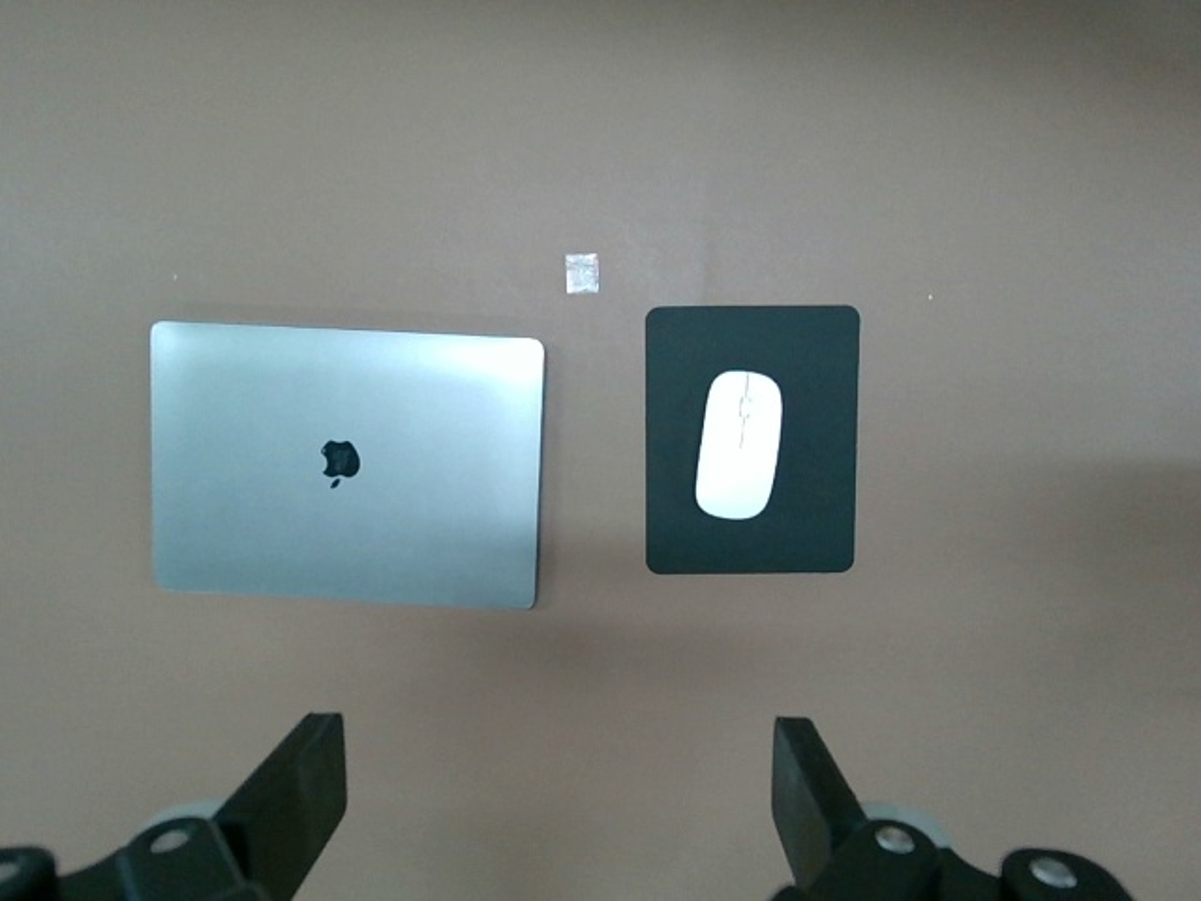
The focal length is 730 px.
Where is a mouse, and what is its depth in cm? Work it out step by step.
Location: (744, 408)
Opposite edges: (730, 519), (749, 372)
Size in pixels = sqrt((749 - 730)^2 + (519 - 372)^2) = 148 px
Physical size ≈ 11.5 cm
Depth = focal length * physical size / size in pixels = 730 * 11.5 / 148 = 56.7 cm
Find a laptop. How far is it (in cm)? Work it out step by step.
Location: (331, 460)
Opposite edges: (152, 455), (538, 474)
Size in pixels = sqrt((538 - 152)^2 + (474 - 455)^2) = 386 px
Physical size ≈ 30.3 cm
Depth = focal length * physical size / size in pixels = 730 * 30.3 / 386 = 57.3 cm
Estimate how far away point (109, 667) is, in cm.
59.0
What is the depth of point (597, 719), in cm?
58.7
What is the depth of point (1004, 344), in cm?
55.3
